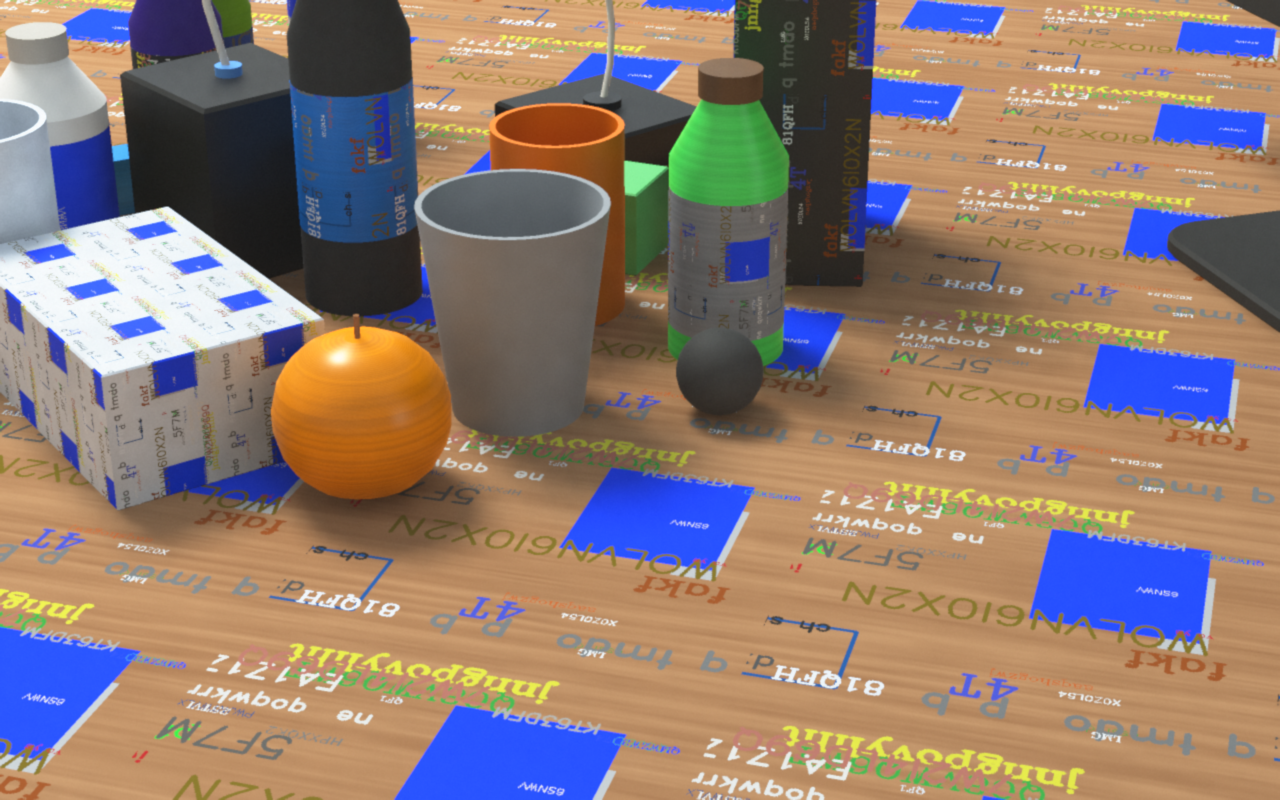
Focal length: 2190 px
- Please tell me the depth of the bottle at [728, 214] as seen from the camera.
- That's 1009 millimeters.
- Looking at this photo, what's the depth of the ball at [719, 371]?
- The ball at [719, 371] sits about 979 millimeters away.
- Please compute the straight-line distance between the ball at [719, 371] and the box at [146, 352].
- That's roughly 250 millimeters.
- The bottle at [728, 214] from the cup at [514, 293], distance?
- approx 122 millimeters
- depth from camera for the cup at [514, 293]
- Looks like 943 millimeters.
